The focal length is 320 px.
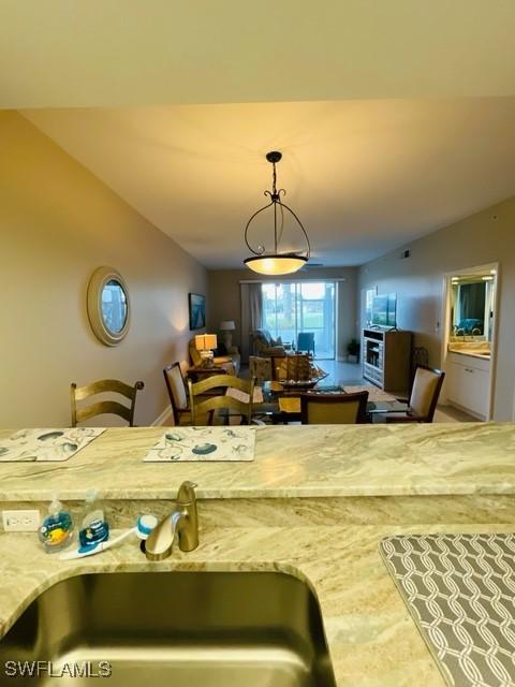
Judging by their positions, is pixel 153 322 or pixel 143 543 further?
pixel 153 322

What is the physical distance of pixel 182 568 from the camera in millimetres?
772

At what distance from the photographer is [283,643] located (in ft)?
2.69

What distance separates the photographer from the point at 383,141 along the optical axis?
2.19m

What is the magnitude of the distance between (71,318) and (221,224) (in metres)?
2.48

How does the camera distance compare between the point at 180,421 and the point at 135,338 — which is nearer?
the point at 180,421

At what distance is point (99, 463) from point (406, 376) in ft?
18.7

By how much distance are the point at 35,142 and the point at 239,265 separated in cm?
640

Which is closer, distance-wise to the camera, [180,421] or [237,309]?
[180,421]

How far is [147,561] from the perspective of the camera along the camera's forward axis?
2.53ft

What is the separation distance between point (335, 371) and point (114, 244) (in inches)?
228

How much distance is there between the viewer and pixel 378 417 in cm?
300

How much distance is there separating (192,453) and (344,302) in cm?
860

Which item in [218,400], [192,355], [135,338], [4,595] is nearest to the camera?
[4,595]

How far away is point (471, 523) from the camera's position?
0.88 meters

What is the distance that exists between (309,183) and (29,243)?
7.38ft

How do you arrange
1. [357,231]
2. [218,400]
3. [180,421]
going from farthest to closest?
[357,231]
[180,421]
[218,400]

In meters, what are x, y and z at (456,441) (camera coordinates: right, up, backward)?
(0.72, -0.35, -1.15)

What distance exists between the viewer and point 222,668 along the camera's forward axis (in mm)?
789

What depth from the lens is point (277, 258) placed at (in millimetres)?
2855

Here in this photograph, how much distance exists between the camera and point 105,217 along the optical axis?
9.48 ft

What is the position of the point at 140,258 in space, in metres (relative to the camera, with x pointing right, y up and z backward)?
(-1.36, 0.98, -3.69)

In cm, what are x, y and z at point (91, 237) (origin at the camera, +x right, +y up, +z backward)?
(-138, 88, -265)
